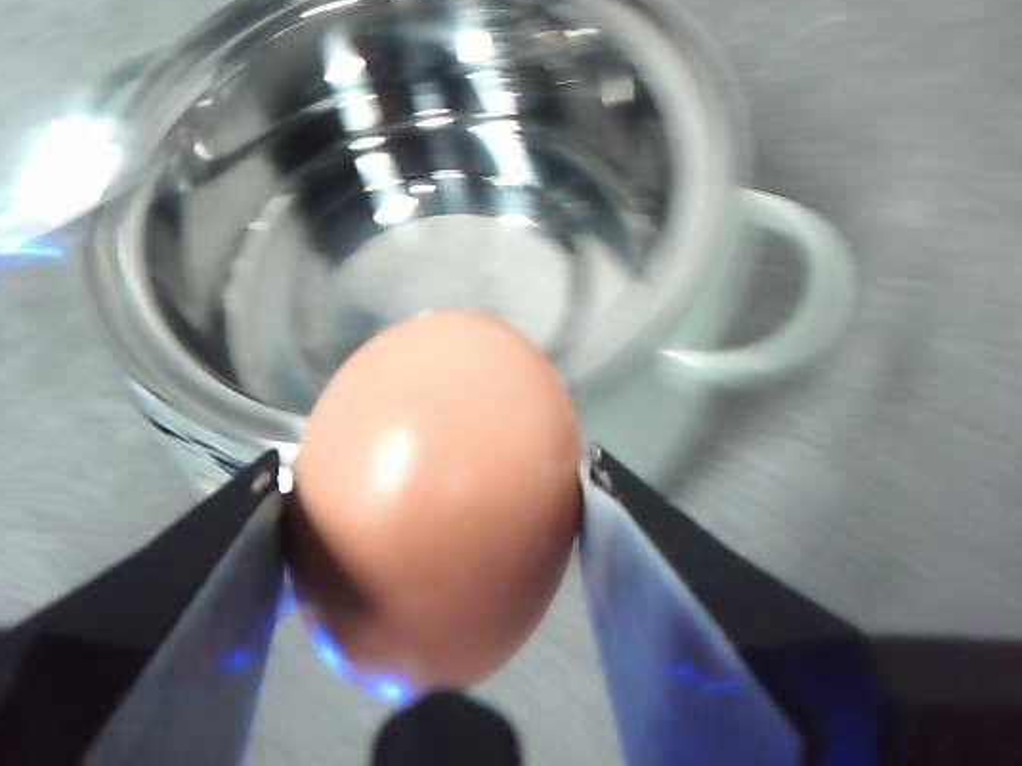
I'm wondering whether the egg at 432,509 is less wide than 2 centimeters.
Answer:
No
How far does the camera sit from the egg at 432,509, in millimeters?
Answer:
107
